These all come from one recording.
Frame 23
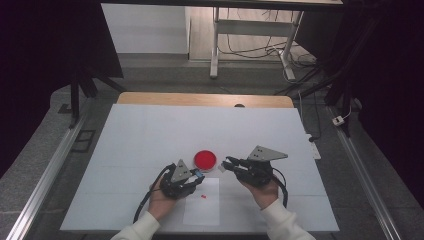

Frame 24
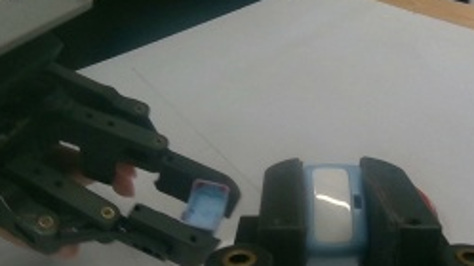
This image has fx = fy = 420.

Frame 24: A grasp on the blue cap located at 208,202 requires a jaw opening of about 0.7 inches.
